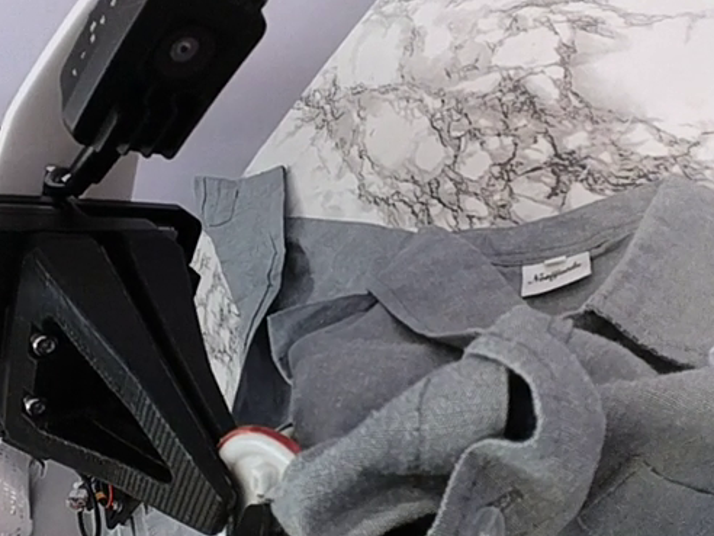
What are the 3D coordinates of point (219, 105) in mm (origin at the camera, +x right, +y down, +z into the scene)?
(-159, -192, 553)

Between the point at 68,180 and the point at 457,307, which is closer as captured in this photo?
the point at 68,180

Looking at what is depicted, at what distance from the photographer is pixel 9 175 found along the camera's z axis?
116mm

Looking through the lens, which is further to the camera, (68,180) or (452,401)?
(68,180)

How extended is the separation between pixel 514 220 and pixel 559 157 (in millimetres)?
44

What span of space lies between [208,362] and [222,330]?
0.318 m

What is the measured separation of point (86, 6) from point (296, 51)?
0.512 meters

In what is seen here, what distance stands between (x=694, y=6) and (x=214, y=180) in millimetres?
478

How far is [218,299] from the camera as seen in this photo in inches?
17.80

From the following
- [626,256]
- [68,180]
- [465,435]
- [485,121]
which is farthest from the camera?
[485,121]

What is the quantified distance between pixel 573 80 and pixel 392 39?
0.224 metres

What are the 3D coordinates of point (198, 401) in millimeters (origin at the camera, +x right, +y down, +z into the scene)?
(-36, 31, 108)

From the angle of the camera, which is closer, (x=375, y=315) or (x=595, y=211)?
(x=595, y=211)

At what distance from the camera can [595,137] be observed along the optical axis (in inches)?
9.76

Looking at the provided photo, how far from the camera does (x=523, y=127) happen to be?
0.288m

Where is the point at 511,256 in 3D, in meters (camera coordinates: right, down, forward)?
(0.078, -0.006, 0.243)

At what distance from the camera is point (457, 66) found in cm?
35.8

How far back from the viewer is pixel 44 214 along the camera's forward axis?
0.380 ft

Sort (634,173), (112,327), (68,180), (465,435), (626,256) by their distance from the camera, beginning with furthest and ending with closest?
(634,173) → (626,256) → (68,180) → (112,327) → (465,435)

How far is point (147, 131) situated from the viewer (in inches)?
4.55

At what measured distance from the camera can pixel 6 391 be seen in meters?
0.114

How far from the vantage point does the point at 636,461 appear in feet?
0.435

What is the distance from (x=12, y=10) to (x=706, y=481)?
655 mm
